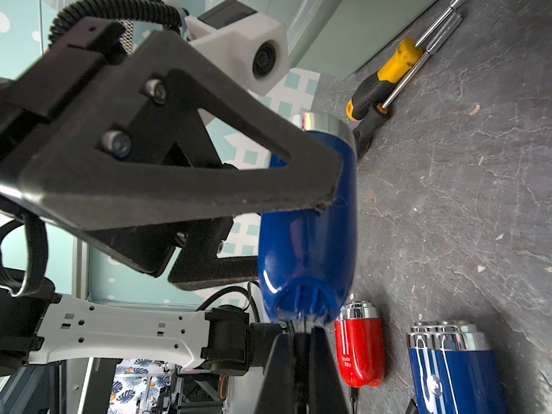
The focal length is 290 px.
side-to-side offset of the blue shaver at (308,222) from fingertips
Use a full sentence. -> The arm's lateral step to align the jaws with the blue shaver at (308,222) is 3mm right.
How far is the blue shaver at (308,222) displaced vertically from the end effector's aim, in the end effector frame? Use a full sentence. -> The up/down move of the end effector in its own frame that lines it up with the blue shaver at (308,222) is 41mm up.
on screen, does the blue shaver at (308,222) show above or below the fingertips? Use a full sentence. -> In the photo, the blue shaver at (308,222) is above the fingertips.
